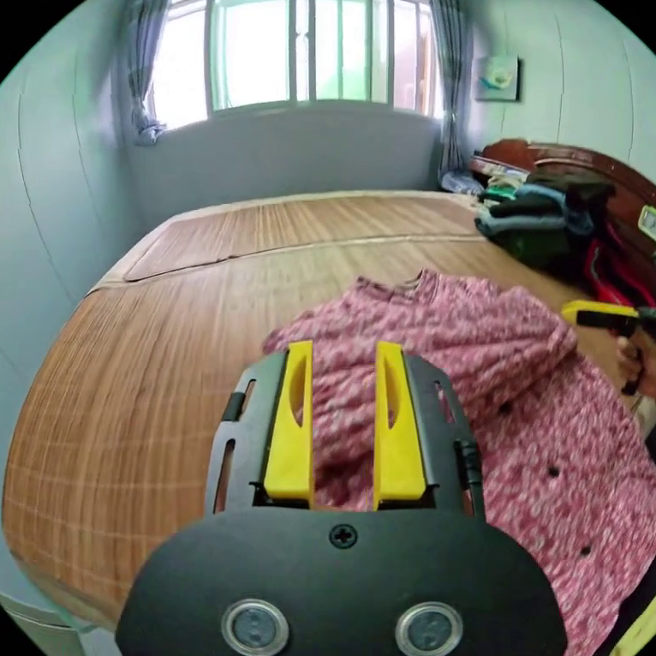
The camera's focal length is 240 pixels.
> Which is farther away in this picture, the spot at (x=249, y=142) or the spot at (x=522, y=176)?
spot at (x=249, y=142)
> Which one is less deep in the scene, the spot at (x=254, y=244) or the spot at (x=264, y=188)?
spot at (x=254, y=244)
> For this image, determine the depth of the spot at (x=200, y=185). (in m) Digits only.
1.615
